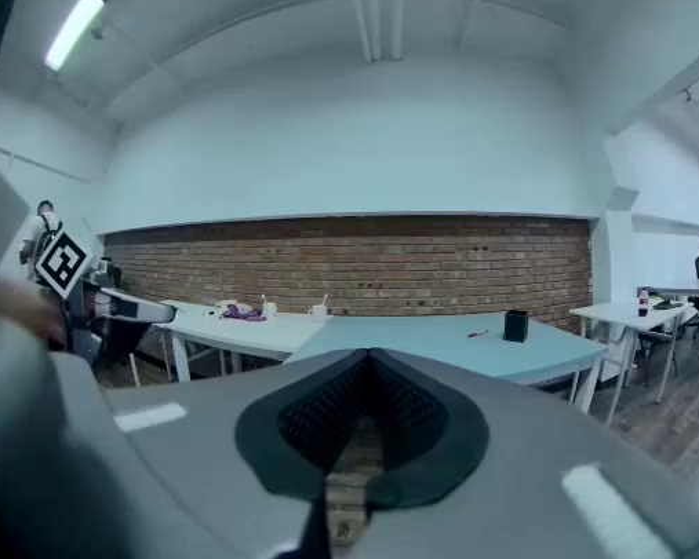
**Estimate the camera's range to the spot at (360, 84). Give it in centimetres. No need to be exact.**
I'd estimate 115 cm.

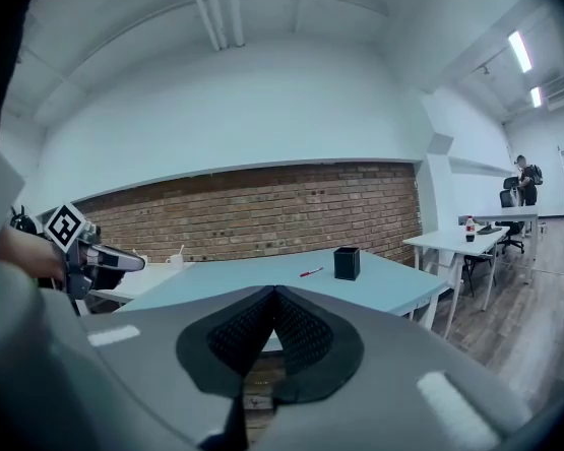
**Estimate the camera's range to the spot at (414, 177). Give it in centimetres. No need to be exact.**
I'd estimate 120 cm.

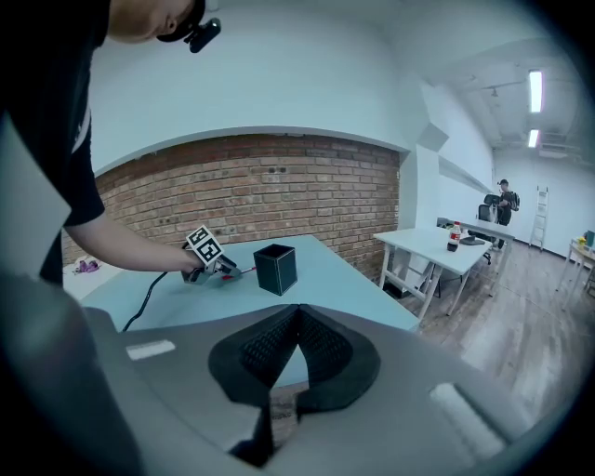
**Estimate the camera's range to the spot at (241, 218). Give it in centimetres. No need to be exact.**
I'd estimate 84 cm.

